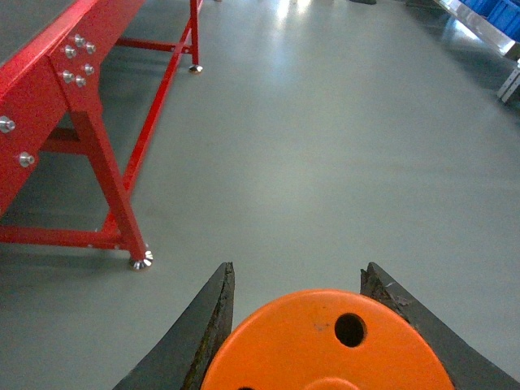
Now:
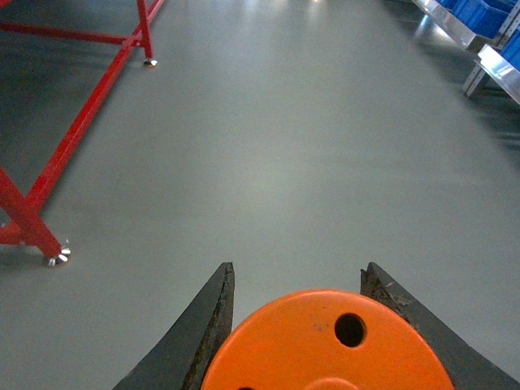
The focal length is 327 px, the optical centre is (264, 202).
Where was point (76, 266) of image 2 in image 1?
[157, 270]
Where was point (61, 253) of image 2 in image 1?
[145, 256]
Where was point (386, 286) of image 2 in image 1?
on the gripper
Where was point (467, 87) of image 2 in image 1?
[503, 93]
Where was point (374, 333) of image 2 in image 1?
on the gripper
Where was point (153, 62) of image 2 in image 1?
[199, 69]
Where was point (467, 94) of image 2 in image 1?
[502, 100]
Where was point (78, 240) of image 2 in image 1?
[156, 244]
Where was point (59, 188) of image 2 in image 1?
[131, 193]
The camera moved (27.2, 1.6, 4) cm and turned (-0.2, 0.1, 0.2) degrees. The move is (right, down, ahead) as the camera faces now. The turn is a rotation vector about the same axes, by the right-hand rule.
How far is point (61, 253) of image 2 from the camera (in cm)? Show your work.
In image 1: (145, 256)
Lens distortion: small
With the camera's turn undone = (145, 256) rotated by (0.2, -0.1, -0.2) degrees = (145, 255)
Shift in x = 145 - 61 = 84 px
Pixels from centre = 145 - 264 = -119 px
Depth = (focal length · move right - pixels from centre · move ahead) / shift = (327 · 27.2 - (-119) · 4) / 84 = (8894.4 - (-476)) / 84 = 9370.4 / 84 = 111.6 cm
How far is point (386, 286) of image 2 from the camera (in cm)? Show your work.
In image 1: it moves with the camera, so can't triangulate
Estimated depth ≈ 7.6 cm
